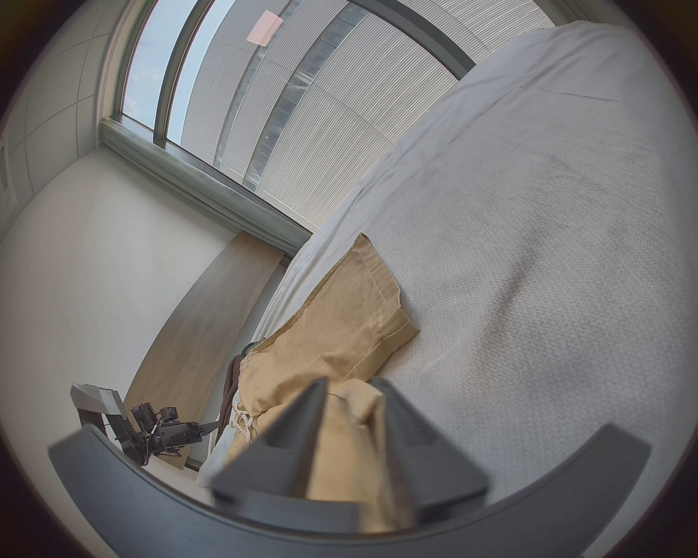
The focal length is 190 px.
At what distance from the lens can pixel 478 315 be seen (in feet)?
0.300

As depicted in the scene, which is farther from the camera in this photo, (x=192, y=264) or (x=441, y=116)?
(x=192, y=264)

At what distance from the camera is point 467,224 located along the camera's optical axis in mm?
137

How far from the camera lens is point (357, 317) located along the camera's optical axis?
199 millimetres

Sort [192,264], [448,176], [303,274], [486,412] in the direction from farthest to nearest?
[192,264] → [303,274] → [448,176] → [486,412]

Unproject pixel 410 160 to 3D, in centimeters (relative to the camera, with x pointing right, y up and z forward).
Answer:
(13.8, 26.3, 36.6)

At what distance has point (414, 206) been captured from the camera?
0.236m

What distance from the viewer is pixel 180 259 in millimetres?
977

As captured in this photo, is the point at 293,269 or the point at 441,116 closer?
the point at 441,116

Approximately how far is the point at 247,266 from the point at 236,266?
0.074 m

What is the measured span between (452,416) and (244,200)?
143.4 centimetres

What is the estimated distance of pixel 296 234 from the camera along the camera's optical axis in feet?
4.278

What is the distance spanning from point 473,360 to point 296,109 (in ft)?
4.152

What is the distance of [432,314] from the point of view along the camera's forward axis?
123 mm

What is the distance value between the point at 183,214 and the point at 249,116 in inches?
34.00

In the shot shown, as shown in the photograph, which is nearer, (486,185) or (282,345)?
(486,185)

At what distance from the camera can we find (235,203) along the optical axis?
3.666ft

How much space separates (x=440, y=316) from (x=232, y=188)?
4.902 feet

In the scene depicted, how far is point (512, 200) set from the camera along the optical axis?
104 millimetres

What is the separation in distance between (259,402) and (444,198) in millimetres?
362

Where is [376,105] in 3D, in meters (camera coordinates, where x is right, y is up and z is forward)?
(0.145, 0.895, 0.754)

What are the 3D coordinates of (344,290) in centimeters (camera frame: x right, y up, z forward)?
(-0.6, -1.6, 27.2)

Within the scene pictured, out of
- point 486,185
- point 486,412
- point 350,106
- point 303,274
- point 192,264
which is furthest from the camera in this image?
point 192,264
